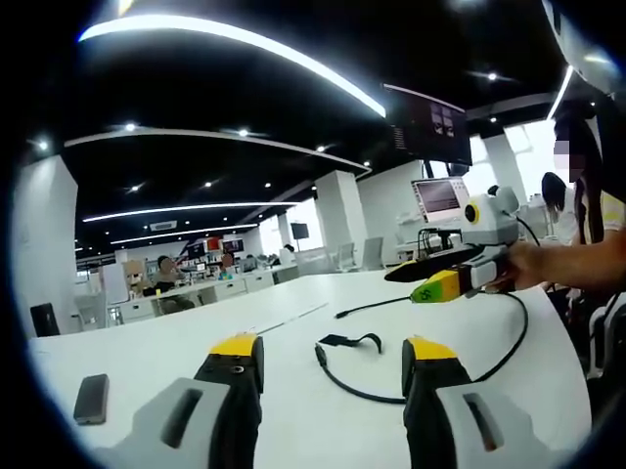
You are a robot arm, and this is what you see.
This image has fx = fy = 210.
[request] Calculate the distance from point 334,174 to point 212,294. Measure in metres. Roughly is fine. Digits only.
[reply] 3.6
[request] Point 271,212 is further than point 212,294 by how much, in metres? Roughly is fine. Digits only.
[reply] 4.0
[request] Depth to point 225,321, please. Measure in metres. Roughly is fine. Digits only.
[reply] 0.5
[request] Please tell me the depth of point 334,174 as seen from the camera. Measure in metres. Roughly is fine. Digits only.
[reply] 4.6
